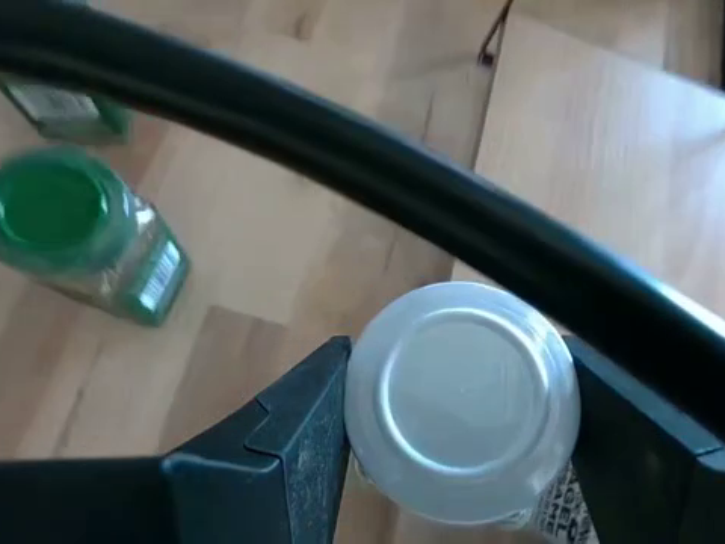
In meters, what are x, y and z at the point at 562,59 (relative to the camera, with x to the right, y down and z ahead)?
(0.127, -0.135, 0.299)

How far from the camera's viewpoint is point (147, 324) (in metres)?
0.256

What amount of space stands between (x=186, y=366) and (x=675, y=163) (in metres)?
0.314

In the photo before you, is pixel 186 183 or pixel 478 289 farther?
pixel 186 183

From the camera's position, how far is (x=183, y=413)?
25.9 centimetres

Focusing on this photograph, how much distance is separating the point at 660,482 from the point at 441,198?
0.052 m

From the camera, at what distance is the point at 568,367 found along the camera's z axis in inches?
3.46

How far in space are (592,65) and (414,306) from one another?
285 millimetres

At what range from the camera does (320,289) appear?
0.285m

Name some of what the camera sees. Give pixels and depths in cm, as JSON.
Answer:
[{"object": "silver-lidded jar", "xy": [461, 396], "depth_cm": 8.5}, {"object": "lid", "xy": [372, 455], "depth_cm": 8.5}]

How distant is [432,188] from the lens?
42 millimetres

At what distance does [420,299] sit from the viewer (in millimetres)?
95

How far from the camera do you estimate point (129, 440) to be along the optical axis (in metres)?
0.252

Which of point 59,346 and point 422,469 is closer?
point 422,469

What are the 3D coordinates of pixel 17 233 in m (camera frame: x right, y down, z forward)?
(-0.109, -0.012, 0.165)

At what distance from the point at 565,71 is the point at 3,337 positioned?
346 mm

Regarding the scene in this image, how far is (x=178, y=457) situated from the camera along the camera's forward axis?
0.132 feet

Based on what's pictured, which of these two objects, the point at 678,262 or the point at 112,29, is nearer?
the point at 112,29
